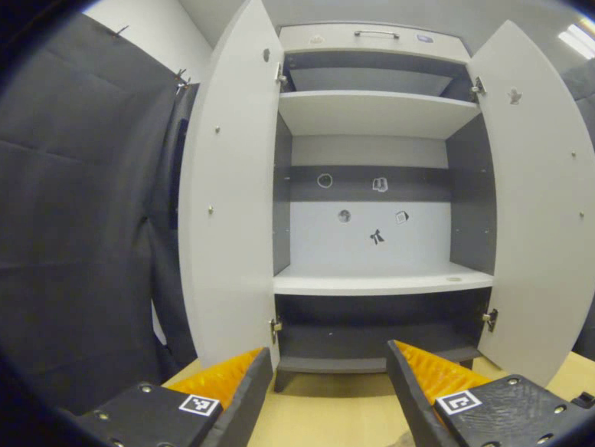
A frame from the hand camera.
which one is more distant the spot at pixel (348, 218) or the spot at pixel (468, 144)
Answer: spot at pixel (348, 218)
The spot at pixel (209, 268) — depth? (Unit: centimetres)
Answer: 24.4
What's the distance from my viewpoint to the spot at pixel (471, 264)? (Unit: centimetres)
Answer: 53.1
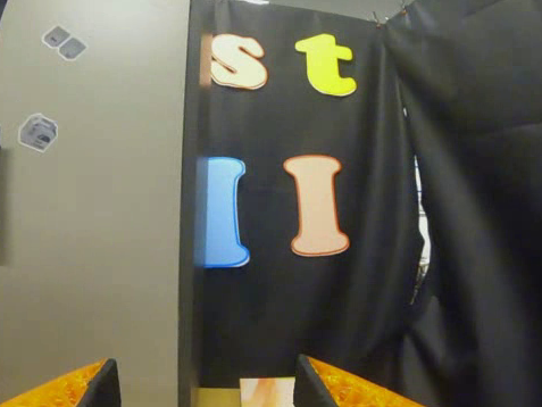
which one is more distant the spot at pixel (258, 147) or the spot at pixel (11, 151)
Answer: spot at pixel (258, 147)
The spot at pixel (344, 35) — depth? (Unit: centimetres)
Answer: 116.5
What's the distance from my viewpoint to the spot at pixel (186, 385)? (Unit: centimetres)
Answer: 40.1
